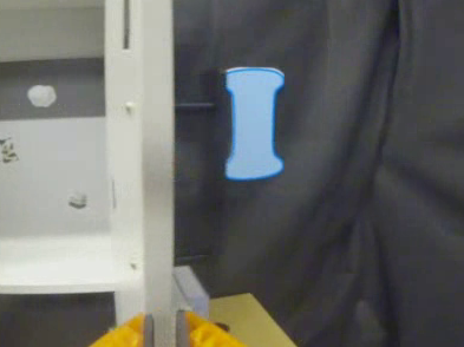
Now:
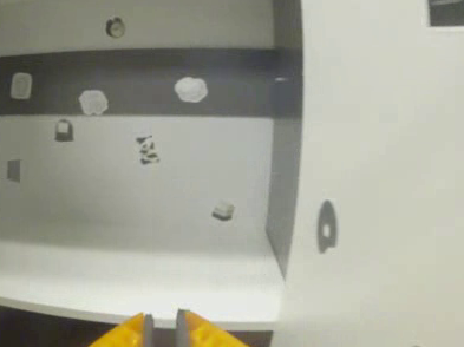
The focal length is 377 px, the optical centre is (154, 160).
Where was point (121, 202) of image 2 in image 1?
out of view
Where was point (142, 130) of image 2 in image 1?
[2, 133]
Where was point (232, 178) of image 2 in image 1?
[82, 171]
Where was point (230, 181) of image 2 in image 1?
[81, 173]
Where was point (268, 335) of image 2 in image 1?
[117, 295]
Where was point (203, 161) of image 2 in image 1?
[54, 156]
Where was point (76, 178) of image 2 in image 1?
out of view
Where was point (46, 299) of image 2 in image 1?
out of view
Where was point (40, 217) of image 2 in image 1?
out of view
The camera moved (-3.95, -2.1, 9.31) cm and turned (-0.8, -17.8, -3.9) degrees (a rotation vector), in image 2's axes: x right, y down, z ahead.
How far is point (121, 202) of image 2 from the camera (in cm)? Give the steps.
Same point in image 1: out of view, so can't triangulate
Depth by eye ≈ 54.3 cm
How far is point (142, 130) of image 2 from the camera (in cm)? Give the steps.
Same point in image 1: (2, 133)
Lens distortion: too large to triangulate
Depth by eye ≈ 51.9 cm
